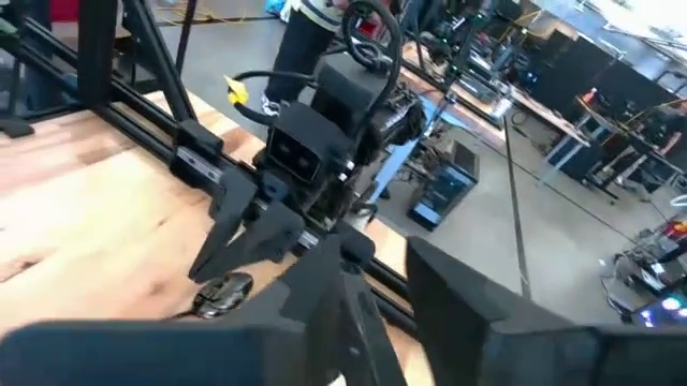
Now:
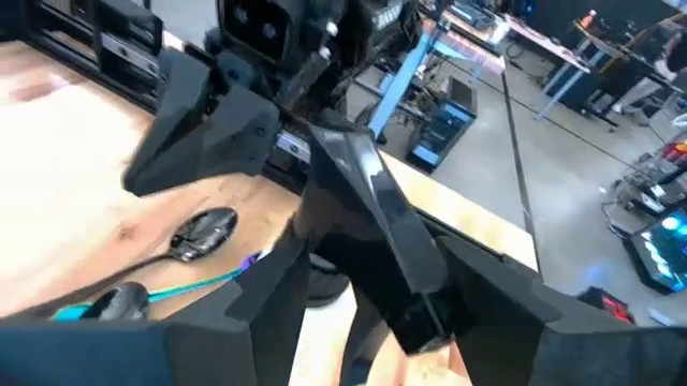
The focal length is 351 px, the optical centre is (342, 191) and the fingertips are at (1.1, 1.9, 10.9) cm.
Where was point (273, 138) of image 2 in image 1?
[296, 237]
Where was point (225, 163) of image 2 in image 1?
[259, 254]
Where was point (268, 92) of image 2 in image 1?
[297, 203]
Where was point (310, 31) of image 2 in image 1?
[334, 164]
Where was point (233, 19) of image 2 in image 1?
[278, 149]
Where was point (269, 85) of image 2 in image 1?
[298, 197]
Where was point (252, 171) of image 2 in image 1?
[277, 258]
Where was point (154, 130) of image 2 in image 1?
[212, 234]
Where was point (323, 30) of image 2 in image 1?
[343, 165]
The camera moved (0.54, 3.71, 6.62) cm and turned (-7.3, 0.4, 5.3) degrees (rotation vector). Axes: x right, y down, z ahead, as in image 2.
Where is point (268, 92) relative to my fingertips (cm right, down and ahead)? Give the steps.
Match in image 1: (297, 203)
Lens distortion: small
With the camera's turn undone = (297, 203) rotated by (7.3, -0.4, -5.3) degrees = (294, 162)
Parallax in y = 162 − 92 = 70 px
Pixels from centre = 162 − 191 = -29 px
Depth = (focal length × move down − pixels from centre × move ahead) / parallax = (351 × 3.71 − (-29) × 6.62) / 70 = (1302.21 − (-191.98)) / 70 = 1494.19 / 70 = 21.3 cm
Right of the camera = (x − centre x) × depth / focal length = (268 − 342) × 21.3 / 351 = -4.5 cm
Down from the camera = (y − centre y) × depth / focal length = (92 − 191) × 21.3 / 351 = -6.0 cm
Offset = (right, down, depth) − fingertips = (-4.5, -6.0, 21.3) − (1.1, 1.9, 10.9) = (-5.6, -7.9, 10.4) cm
Would the fingertips close on that exact spot? no
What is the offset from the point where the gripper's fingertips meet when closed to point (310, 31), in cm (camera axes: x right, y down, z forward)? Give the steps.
Match in image 1: (334, 164)
Lens distortion: small
With the camera's turn undone = (334, 164) rotated by (7.3, -0.4, -5.3) degrees = (327, 119)
Parallax in y = 119 − 31 = 88 px
Pixels from centre = 119 − 191 = -72 px
Depth = (focal length × move down − pixels from centre × move ahead) / parallax = (351 × 3.71 − (-72) × 6.62) / 88 = (1302.21 − (-476.64)) / 88 = 1778.85 / 88 = 20.2 cm
Right of the camera = (x − centre x) × depth / focal length = (310 − 342) × 20.2 / 351 = -1.8 cm
Down from the camera = (y − centre y) × depth / focal length = (31 − 191) × 20.2 / 351 = -9.2 cm
Offset = (right, down, depth) − fingertips = (-1.8, -9.2, 20.2) − (1.1, 1.9, 10.9) = (-2.9, -11.1, 9.3) cm
Would the fingertips close on that exact spot? no
